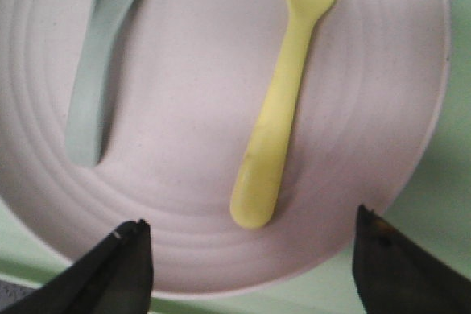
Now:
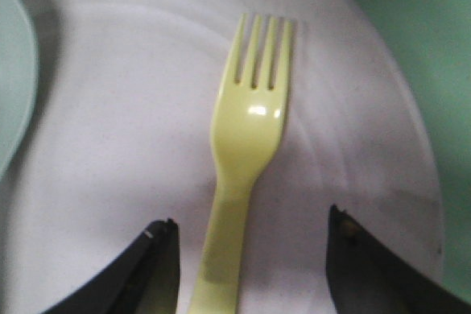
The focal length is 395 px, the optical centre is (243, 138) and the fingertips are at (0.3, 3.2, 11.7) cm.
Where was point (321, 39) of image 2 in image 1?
out of view
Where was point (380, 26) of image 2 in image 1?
out of view
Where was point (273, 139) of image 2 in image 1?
out of view
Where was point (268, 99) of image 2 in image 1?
out of view
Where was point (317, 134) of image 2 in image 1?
out of view
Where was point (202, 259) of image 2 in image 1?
[273, 76]
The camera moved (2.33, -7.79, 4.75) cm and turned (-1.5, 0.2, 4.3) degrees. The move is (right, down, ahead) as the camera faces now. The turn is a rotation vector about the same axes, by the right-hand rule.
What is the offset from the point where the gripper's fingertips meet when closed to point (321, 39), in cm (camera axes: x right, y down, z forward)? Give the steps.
Same point in image 1: out of view, so can't triangulate
Depth by eye ≈ 14.1 cm
Right of the camera = (x − centre x) × depth ÷ focal length = (321 − 243) × 14.1 ÷ 395 = 2.8 cm
Down from the camera = (y − centre y) × depth ÷ focal length = (39 − 138) × 14.1 ÷ 395 = -3.5 cm
Offset = (right, down, depth) − fingertips = (2.8, -3.5, 14.1) − (0.3, 3.2, 11.7) = (2.5, -6.7, 2.4) cm
Is that point where the fingertips would close? no
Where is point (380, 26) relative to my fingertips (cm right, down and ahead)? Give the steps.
Same point in image 1: out of view, so can't triangulate
Depth by eye ≈ 14.8 cm
Right of the camera = (x − centre x) × depth ÷ focal length = (380 − 243) × 14.8 ÷ 395 = 5.1 cm
Down from the camera = (y − centre y) × depth ÷ focal length = (26 − 138) × 14.8 ÷ 395 = -4.2 cm
Offset = (right, down, depth) − fingertips = (5.1, -4.2, 14.8) − (0.3, 3.2, 11.7) = (4.8, -7.4, 3.1) cm
Is that point where the fingertips would close? no
